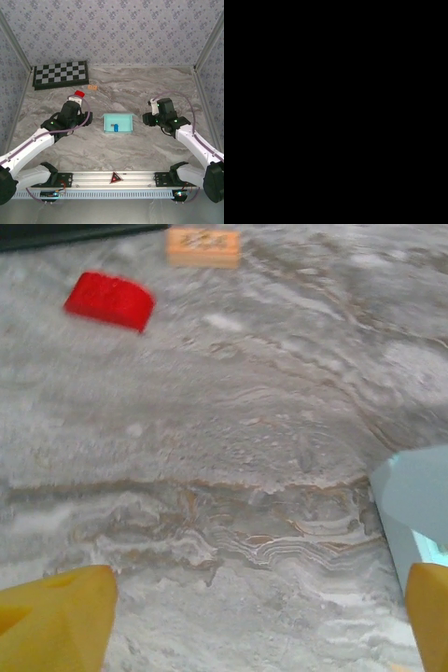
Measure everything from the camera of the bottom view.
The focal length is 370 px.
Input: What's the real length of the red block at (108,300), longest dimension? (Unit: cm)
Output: Around 6 cm
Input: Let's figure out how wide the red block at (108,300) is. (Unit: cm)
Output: Around 4 cm
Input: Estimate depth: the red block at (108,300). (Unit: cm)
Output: Around 27 cm
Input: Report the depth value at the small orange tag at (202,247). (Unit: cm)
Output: Around 31 cm
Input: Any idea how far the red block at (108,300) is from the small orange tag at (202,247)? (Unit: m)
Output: Around 0.09 m
